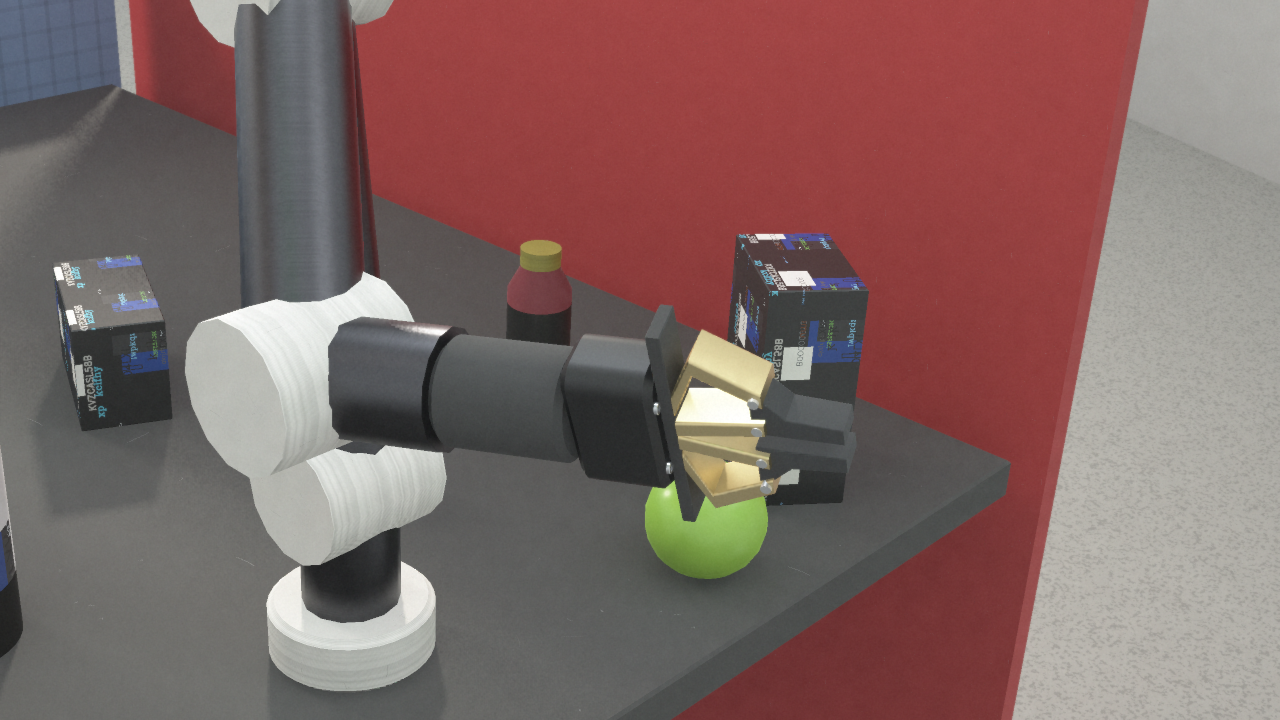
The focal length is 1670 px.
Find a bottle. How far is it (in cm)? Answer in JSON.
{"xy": [539, 296], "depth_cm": 121.0}
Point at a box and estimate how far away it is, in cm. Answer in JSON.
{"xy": [112, 342], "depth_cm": 113.0}
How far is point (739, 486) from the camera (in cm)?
67.8
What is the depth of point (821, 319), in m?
1.054
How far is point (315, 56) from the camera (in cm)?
75.5
